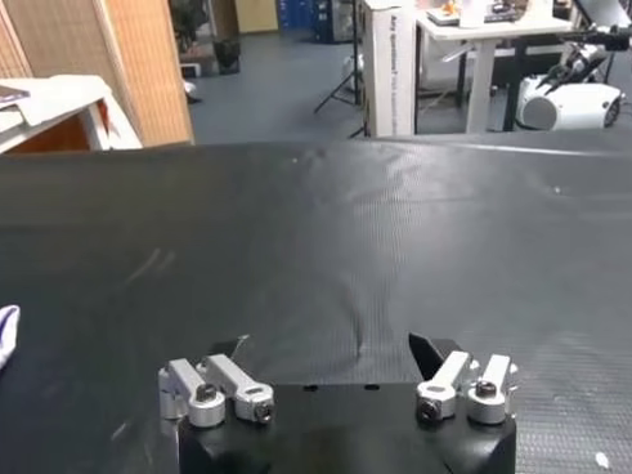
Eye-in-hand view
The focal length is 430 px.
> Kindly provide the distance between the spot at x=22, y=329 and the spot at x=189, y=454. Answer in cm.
approximately 25.5 centimetres
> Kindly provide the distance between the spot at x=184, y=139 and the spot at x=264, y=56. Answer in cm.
approximately 320.3 centimetres
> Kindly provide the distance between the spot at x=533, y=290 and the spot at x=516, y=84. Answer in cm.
approximately 217.2 centimetres
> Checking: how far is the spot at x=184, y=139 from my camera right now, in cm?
approximately 261.1 centimetres
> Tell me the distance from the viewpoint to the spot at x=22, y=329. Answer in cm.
approximately 31.4 centimetres
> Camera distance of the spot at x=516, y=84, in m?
approximately 2.135 metres
